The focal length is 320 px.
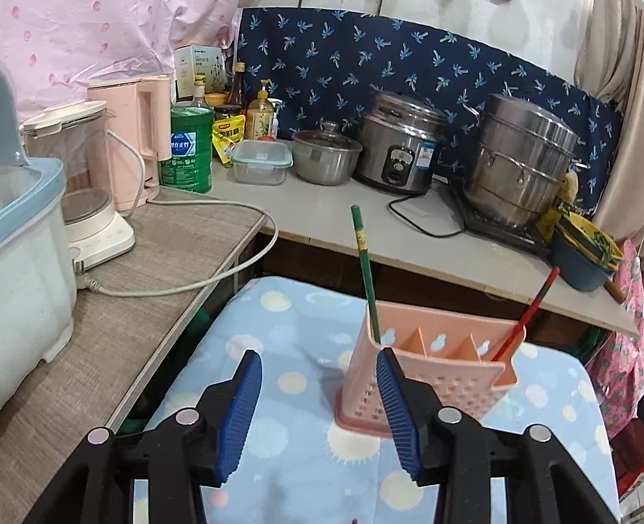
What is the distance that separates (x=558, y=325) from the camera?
70.2cm

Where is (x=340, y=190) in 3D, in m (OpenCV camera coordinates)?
(0.048, -0.185, 0.804)

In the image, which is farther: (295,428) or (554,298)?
(554,298)

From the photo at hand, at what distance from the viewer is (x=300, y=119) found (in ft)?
3.528

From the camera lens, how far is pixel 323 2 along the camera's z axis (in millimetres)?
857

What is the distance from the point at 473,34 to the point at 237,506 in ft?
4.474

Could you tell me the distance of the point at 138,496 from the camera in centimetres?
20.8

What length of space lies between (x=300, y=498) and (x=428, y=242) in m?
0.557

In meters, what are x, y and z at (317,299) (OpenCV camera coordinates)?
(-0.007, 0.059, 0.504)

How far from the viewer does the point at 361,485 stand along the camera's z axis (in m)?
0.267

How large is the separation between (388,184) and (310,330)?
0.518 m

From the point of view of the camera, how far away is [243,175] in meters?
0.724

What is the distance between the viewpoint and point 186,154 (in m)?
0.574

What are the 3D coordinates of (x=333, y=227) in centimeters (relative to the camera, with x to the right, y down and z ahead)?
(2.3, -7.0, 63.3)

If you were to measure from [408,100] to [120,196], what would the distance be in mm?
711

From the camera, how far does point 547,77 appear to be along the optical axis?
0.734 metres

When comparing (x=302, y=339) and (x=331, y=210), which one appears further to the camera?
(x=331, y=210)

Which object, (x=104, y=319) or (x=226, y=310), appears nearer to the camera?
(x=104, y=319)

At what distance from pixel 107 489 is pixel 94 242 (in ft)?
1.449

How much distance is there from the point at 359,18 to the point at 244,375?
1094 mm

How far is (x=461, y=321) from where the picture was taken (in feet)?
0.984

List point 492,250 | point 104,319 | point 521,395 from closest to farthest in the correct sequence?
1. point 104,319
2. point 521,395
3. point 492,250

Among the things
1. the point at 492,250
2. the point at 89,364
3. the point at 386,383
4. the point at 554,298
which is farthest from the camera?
the point at 492,250
